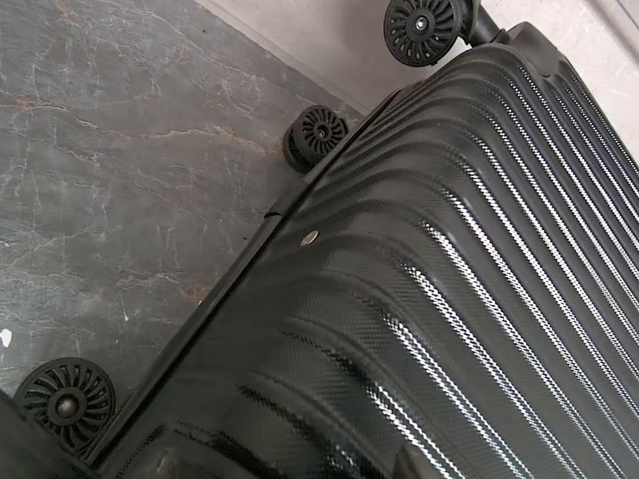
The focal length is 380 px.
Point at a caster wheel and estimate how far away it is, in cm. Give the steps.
Position in the image: (427, 8)
Opposite edges: (390, 2), (456, 37)
Size in pixels = √((456 − 390)² + (37 − 2)²) = 75 px
True size ≈ 5.4 cm
Depth = focal length × true size ÷ size in pixels = 380 × 5.4 ÷ 75 = 27.4 cm
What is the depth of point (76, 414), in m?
0.240
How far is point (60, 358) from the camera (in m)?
0.250
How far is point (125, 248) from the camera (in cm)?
28.9
